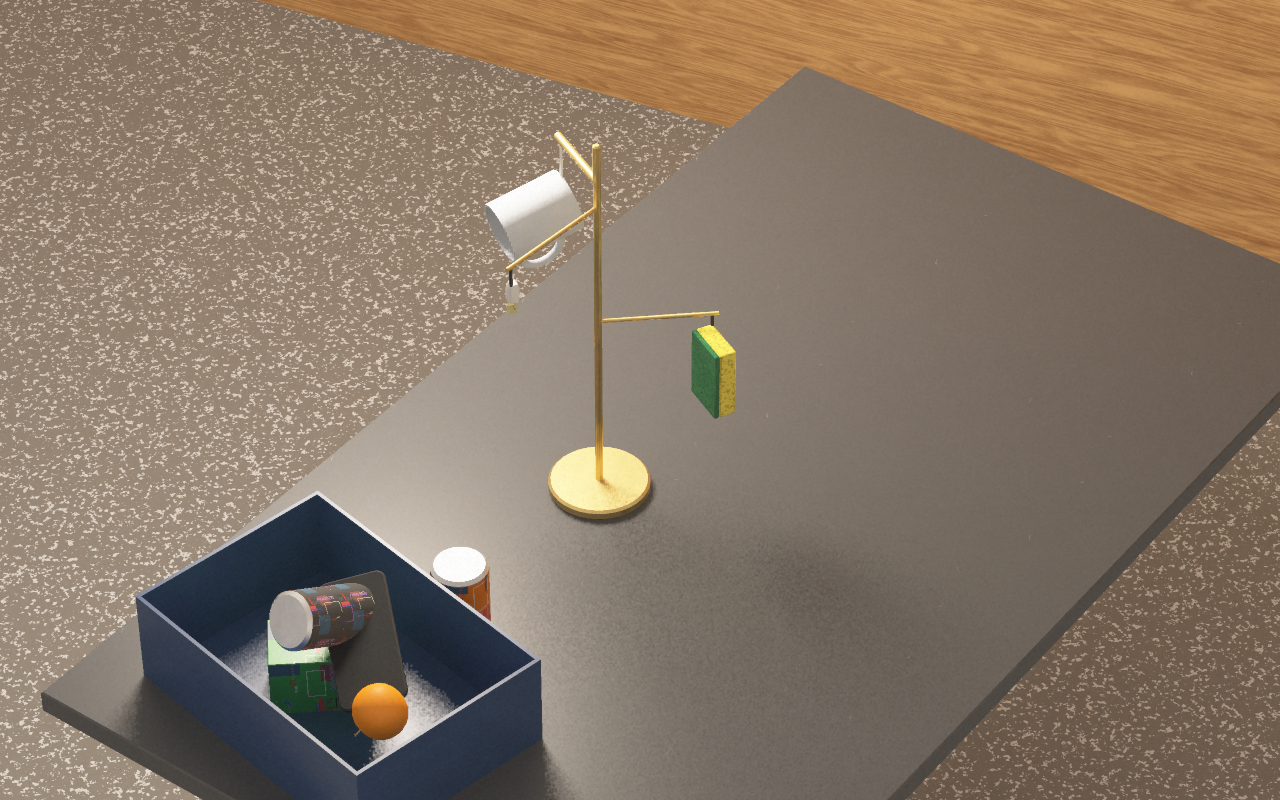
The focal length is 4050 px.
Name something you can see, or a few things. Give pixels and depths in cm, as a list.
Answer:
- plug (512, 297): 441.8 cm
- sponge (713, 371): 460.0 cm

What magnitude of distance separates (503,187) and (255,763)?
2.372 m

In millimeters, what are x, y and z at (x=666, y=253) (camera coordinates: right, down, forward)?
(34, -186, 5140)

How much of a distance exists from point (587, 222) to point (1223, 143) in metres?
1.034

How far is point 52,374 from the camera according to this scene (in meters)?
6.301

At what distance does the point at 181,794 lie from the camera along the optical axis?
560.1 cm

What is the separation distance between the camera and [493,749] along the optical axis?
441.3 cm

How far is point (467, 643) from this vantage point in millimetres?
4492

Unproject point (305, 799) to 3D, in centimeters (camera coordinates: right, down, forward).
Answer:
(-36.1, 43.1, 437.6)

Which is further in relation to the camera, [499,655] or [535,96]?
[535,96]

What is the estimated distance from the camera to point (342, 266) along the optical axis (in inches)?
256.33

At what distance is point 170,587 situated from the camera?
14.759 ft

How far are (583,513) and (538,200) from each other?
1.301 ft

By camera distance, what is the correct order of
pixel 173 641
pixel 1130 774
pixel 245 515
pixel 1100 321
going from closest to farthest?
pixel 173 641 → pixel 1100 321 → pixel 1130 774 → pixel 245 515

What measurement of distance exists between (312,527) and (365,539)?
9.0 cm

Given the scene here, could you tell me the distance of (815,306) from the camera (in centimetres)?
505.7

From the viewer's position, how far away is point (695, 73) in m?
6.762

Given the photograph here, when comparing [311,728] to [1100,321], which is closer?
[311,728]
